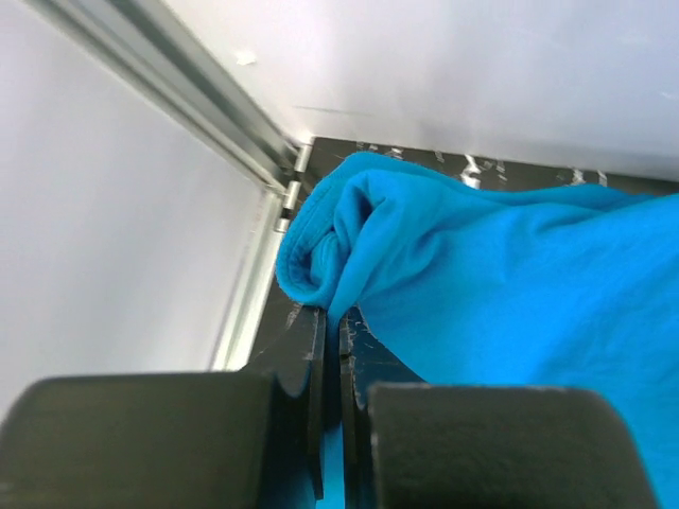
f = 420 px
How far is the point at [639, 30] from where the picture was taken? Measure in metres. 0.142 metres
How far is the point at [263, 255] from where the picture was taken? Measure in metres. 0.288 metres
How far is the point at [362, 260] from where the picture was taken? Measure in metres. 0.134 metres
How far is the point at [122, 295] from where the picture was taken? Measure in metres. 0.218 metres
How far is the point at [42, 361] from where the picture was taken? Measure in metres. 0.186 metres
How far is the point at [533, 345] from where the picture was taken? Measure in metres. 0.188 metres
